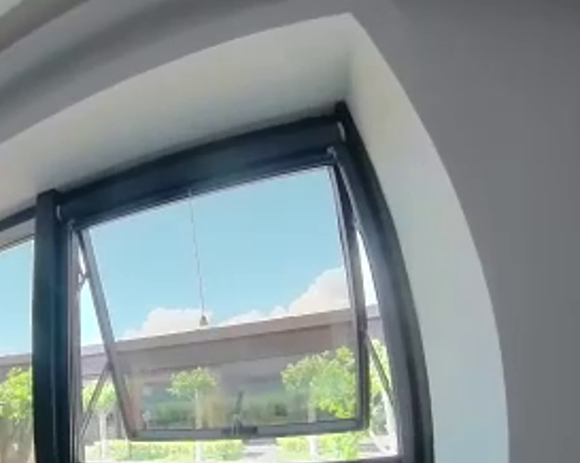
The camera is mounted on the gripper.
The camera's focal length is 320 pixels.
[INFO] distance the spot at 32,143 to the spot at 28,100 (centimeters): 12
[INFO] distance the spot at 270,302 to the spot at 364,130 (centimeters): 50
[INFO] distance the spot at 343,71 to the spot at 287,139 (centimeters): 22
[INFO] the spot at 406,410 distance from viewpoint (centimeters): 64
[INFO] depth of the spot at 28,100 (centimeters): 67
